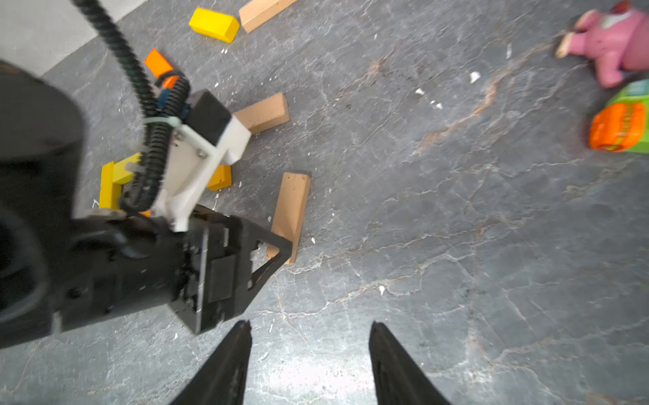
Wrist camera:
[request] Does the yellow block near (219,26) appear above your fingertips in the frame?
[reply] Yes.
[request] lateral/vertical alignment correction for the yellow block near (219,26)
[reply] 139 millimeters to the left and 156 millimeters up.
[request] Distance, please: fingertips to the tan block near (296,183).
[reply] 168 millimeters.
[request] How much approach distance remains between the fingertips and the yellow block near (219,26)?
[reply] 343 millimeters.
